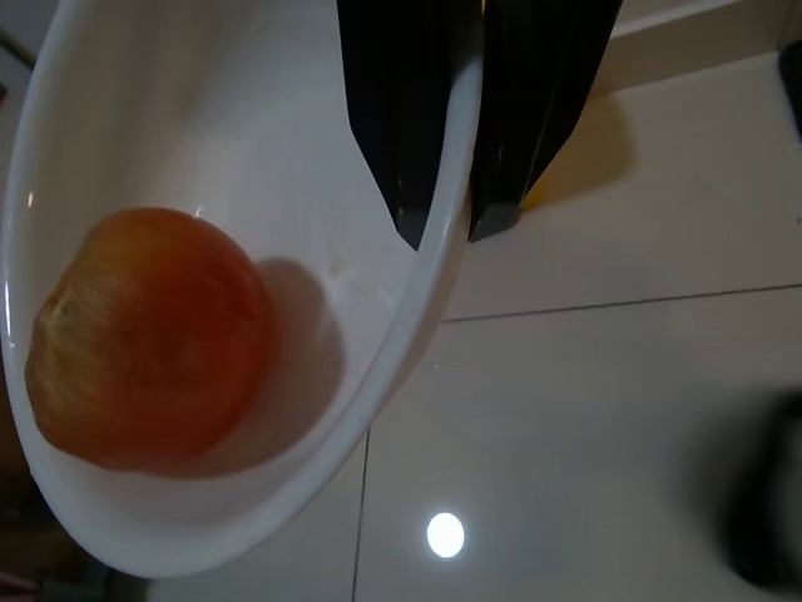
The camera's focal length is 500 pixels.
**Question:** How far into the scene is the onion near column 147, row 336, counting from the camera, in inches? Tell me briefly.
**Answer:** The distance between the lens and the onion near column 147, row 336 is 4.3 inches.

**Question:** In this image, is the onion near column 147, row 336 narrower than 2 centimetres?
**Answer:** no

